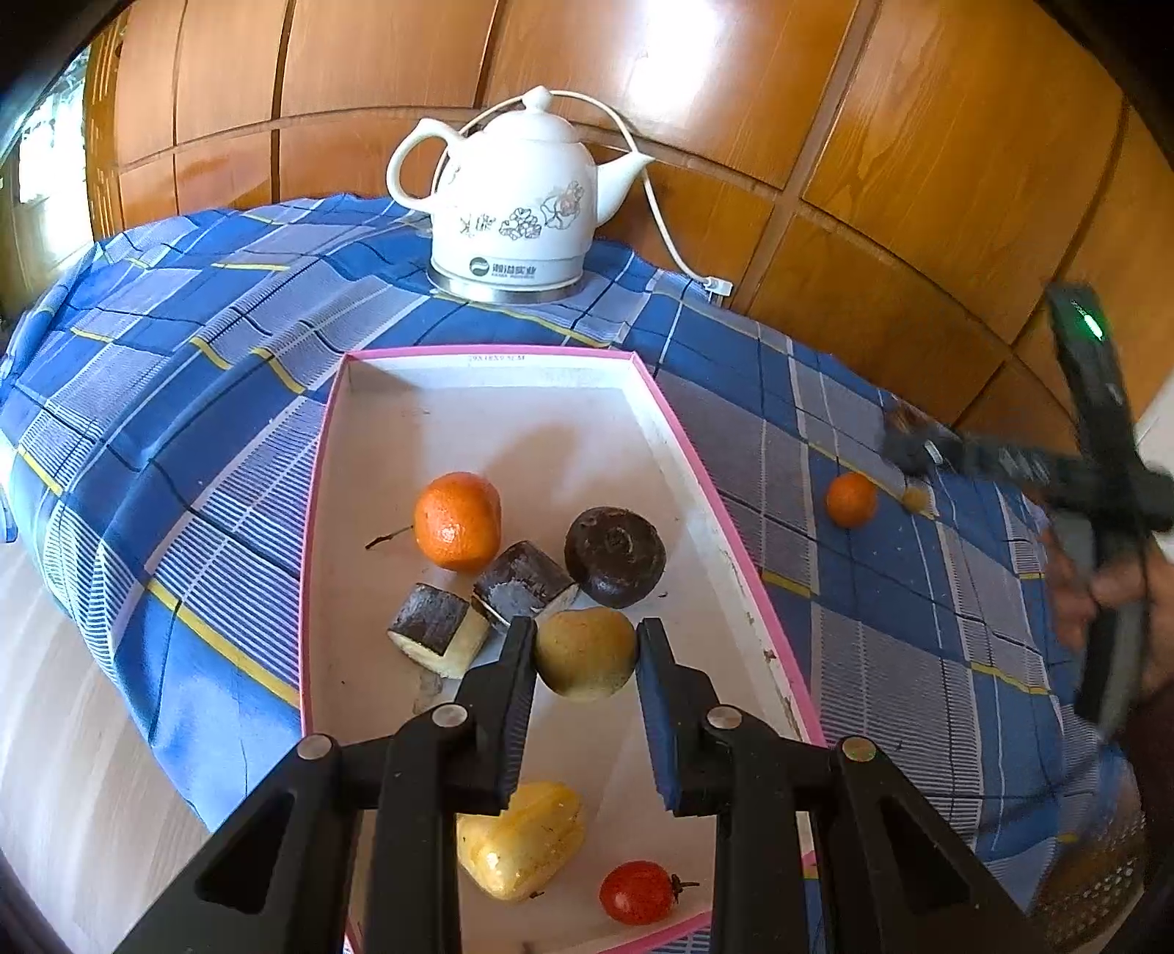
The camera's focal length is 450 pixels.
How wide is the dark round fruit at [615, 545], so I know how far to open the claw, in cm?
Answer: Roughly 5 cm.
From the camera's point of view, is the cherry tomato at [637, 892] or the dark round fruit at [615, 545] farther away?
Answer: The dark round fruit.
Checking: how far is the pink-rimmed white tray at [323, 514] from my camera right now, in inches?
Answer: Roughly 7 in.
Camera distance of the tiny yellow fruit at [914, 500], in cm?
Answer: Roughly 32 cm.
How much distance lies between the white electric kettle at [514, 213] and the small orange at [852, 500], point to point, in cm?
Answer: Roughly 33 cm.
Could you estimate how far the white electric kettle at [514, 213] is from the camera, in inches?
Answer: Roughly 12 in.
